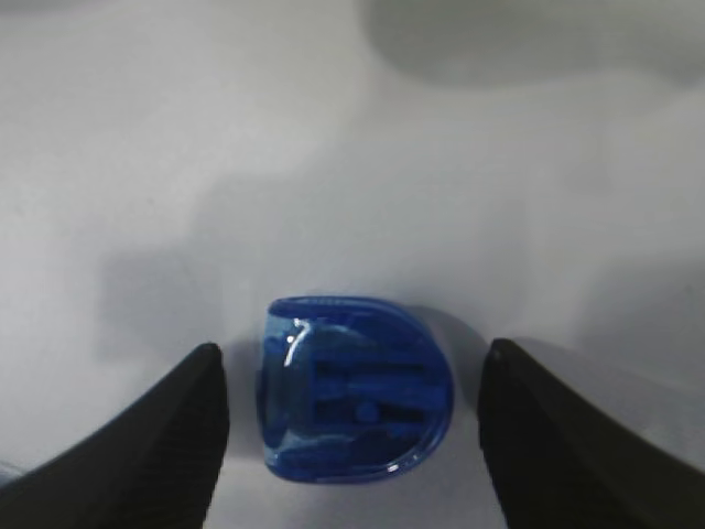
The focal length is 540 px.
Depth to the tabletop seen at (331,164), please. (Unit: millimetres) Format: JSON

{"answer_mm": 127}

Depth to the blue pencil sharpener, please. (Unit: millimetres) Format: JSON

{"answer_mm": 111}

What's the blue pencil sharpener's width in millimetres? Format: JSON

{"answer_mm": 41}

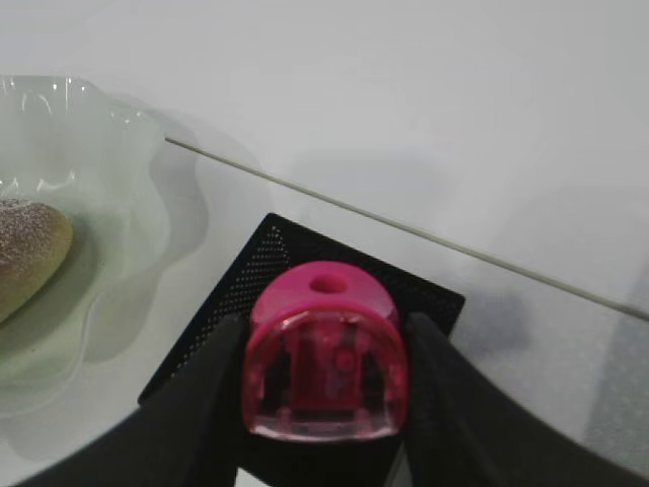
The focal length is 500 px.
Depth to the pink pencil sharpener, please. (Unit: millimetres) Format: JSON

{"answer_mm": 97}

What's the pink pencil sharpener's width in millimetres? Format: JSON

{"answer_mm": 32}

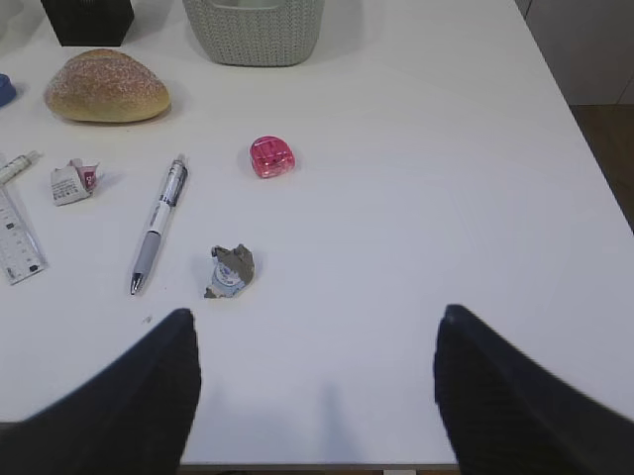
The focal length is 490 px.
Depth to the grey scrap, please. (Unit: millimetres) Format: JSON

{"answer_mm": 364}

What's the grey scrap's width in millimetres? Format: JSON

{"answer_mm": 33}

